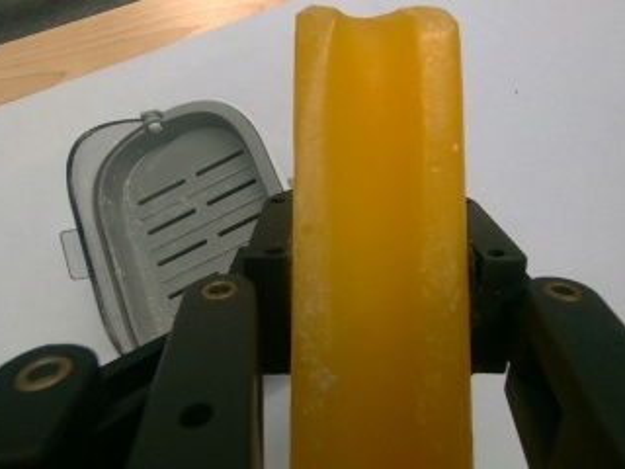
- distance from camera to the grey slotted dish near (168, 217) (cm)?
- 19.8 centimeters or so.
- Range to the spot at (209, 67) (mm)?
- Looks like 265 millimeters.
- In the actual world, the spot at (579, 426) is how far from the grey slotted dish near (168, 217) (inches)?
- The distance is about 7.1 inches.
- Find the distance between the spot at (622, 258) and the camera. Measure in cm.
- Roughly 23.4 centimeters.
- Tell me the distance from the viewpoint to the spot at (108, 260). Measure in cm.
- Somewhere near 18.8 centimeters.
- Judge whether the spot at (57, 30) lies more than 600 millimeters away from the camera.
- No
